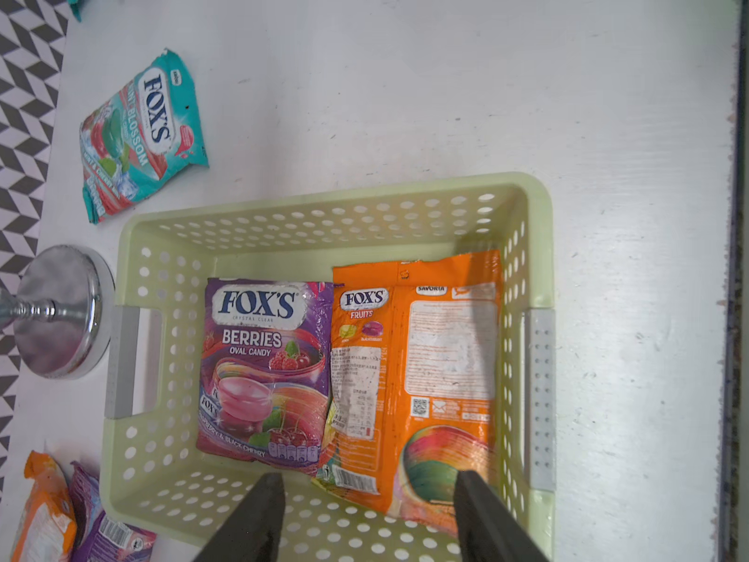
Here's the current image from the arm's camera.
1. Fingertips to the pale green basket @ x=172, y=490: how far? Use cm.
23.0 cm
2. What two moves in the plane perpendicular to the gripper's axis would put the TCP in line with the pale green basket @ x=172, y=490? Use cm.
left: 14.3 cm; down: 15.1 cm
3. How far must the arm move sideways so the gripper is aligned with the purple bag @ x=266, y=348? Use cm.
left: 6.9 cm
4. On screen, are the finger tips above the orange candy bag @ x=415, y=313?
no
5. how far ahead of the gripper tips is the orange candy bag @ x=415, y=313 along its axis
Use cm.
13.7 cm
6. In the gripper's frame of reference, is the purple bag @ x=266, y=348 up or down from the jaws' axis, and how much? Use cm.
down: 6.1 cm
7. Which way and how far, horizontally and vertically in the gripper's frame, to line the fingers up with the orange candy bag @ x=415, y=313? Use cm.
right: 4.7 cm; down: 2.3 cm
